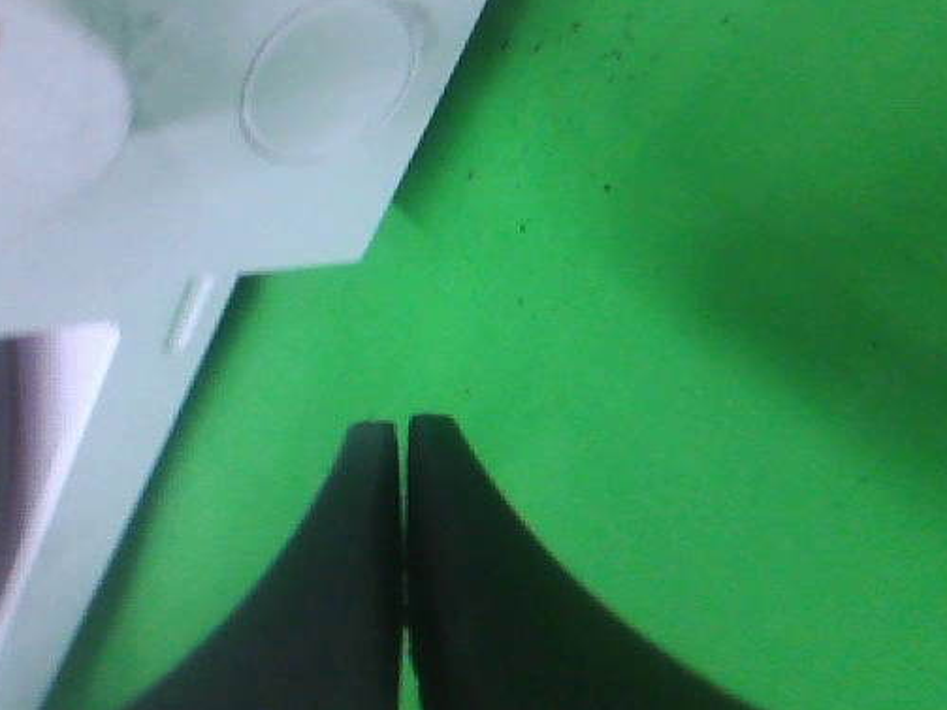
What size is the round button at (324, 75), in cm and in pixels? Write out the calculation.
Actual span ~ 3.3 cm
Endpoints: (245, 122), (409, 27)
Apparent span = sqrt((409 - 245)**2 + (122 - 27)**2) = 190 px
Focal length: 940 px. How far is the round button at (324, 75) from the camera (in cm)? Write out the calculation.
Distance from the camera = focal length * actual span / apparent span = 940 * 3.3 / 190 = 16.3 cm
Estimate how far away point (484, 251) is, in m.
0.198
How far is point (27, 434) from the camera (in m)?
0.269
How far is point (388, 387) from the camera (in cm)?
21.9
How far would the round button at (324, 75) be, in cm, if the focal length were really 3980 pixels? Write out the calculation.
Distance from the camera = focal length * actual span / apparent span = 3980 * 3.3 / 190 = 69.1 cm
